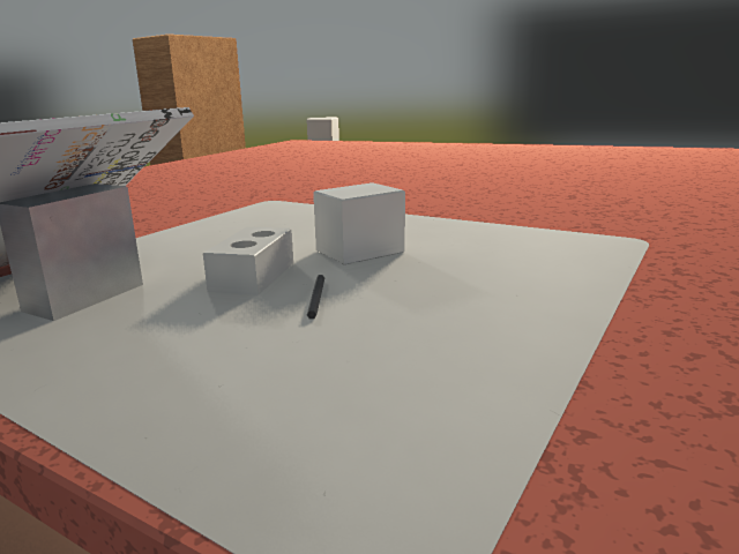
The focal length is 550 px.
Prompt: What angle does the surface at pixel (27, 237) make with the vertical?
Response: 0°

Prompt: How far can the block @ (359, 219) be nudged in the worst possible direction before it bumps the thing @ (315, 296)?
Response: 0.036 m

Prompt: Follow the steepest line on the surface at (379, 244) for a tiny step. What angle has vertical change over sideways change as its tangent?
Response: 90°

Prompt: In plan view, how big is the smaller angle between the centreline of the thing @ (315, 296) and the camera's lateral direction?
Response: 90°

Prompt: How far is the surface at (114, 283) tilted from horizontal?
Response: 90°

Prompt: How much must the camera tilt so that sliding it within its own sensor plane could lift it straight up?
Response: 19°

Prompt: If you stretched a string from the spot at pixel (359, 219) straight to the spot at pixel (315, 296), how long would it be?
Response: 0.089 m

